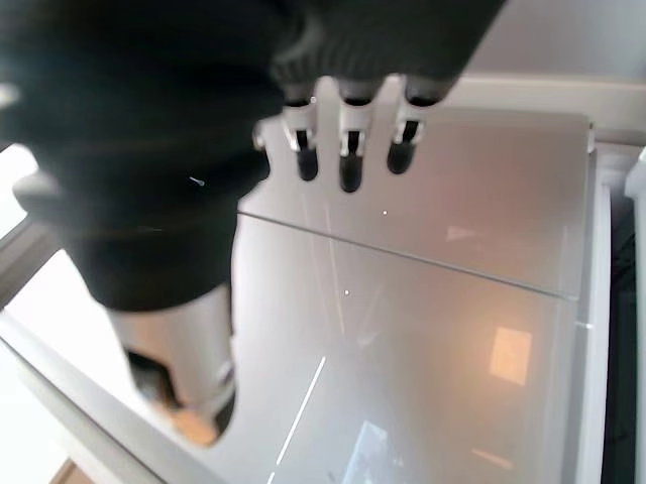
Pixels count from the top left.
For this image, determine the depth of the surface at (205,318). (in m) The surface at (205,318) sits 0.074 m from the camera.
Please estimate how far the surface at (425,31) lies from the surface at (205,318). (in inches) The surface at (205,318) lies at a distance from the surface at (425,31) of about 3.2 in.
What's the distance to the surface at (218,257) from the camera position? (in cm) The estimated depth of the surface at (218,257) from the camera is 7.1 cm.
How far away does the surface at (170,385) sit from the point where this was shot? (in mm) Looking through the camera, the surface at (170,385) is about 76 mm away.
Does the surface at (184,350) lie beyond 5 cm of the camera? yes
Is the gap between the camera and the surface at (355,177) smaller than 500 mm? yes
